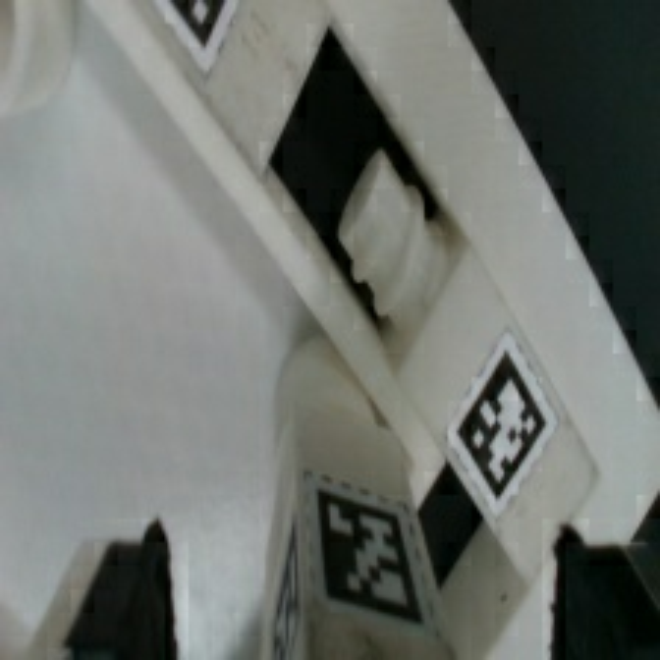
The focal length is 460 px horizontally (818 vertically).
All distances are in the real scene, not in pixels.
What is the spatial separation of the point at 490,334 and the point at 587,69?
0.211 ft

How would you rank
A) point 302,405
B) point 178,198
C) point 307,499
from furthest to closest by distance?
point 178,198 > point 302,405 > point 307,499

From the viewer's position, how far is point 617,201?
16.2 centimetres

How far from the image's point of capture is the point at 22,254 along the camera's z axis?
142 mm

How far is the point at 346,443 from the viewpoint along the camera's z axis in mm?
117

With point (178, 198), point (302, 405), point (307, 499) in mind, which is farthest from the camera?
point (178, 198)

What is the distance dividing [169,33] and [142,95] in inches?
1.22

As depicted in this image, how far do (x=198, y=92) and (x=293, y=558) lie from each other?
66 mm

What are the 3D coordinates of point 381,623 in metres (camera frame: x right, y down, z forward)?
(0.009, 0.031, 0.085)

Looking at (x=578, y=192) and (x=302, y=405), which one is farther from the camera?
(x=578, y=192)

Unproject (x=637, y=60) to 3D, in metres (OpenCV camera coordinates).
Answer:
(0.100, -0.049, 0.153)

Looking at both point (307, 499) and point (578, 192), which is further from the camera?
point (578, 192)

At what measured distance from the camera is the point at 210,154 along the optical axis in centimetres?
11.5

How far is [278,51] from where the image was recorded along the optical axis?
0.114 meters

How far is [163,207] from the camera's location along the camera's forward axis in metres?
0.142

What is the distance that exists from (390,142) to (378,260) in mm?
27

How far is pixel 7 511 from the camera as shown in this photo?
0.512 feet

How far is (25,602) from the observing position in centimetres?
16.3

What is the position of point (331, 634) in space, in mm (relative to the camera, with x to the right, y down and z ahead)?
(-1, 30, 81)

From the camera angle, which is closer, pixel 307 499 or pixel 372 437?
pixel 307 499

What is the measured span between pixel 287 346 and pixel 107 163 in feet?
0.204

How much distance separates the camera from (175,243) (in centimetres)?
14.5

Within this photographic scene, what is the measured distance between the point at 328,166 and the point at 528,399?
0.073m
